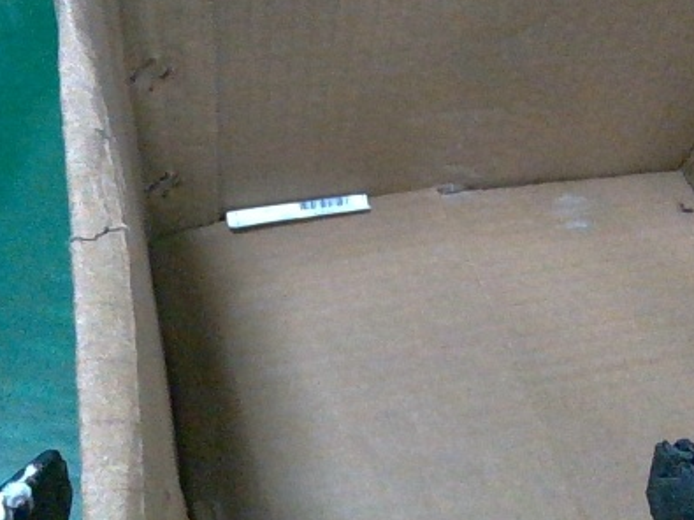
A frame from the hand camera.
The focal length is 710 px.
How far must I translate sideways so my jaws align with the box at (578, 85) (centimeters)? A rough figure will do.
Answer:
11 cm right, more or less.
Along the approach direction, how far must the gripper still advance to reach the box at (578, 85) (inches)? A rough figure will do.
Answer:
I'd say 10 in.
